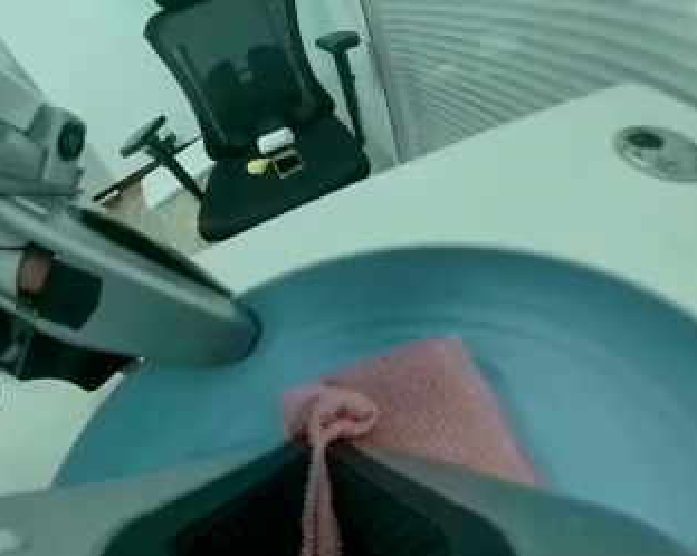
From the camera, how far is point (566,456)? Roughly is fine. 9cm
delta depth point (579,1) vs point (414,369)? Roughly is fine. 14cm
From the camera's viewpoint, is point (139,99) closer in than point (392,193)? No
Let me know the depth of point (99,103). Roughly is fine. 206cm
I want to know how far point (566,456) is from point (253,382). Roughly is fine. 12cm
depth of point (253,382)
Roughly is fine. 13cm
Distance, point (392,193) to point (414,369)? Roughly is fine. 12cm
